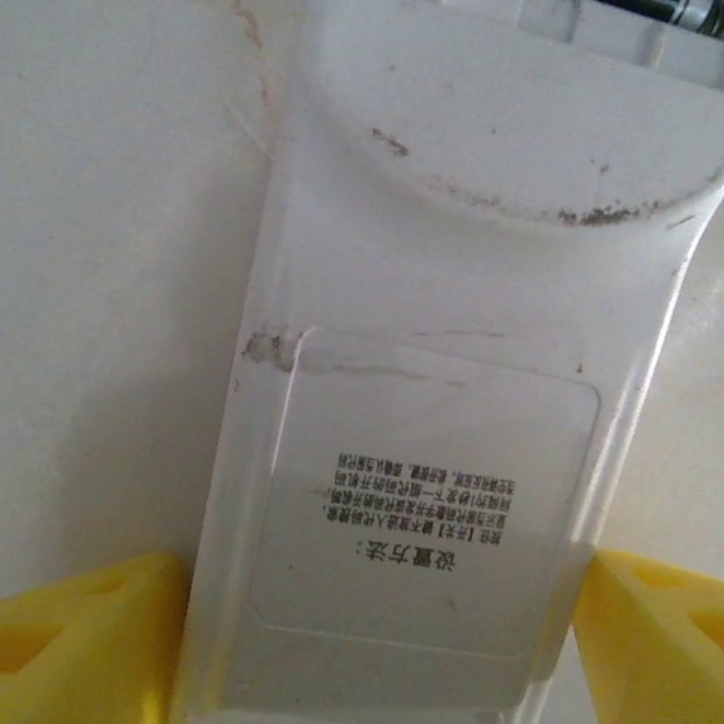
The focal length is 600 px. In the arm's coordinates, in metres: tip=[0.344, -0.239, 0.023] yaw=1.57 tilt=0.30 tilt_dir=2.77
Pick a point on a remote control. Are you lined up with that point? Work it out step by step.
Remote control: pixel (445, 453)
Going straight down, the gripper lands at: (380, 581)
Gap right in the image ≈ 0.007 m
Gap up in the image ≈ 0.025 m
Image right, in the arm's axes = (cos(yaw), sin(yaw)) = (cos(1.57), sin(1.57)) = (0.001, 1.000)
Image up, in the arm's axes = (-sin(yaw), cos(yaw)) = (-1.000, 0.001)
Move = gap right × image right + gap up × image up = 0.007 × (0.001, 1.000) + 0.025 × (-1.000, 0.001) = (-0.025, 0.007) m
Target = tip + move = (0.344, -0.239) + (-0.025, 0.007) = (0.319, -0.232) m
Distance to move = √((-0.025)² + 0.007²) = 0.026 m
Lined up (within 0.02 m)? 0.026 ≥ 0.02, so no
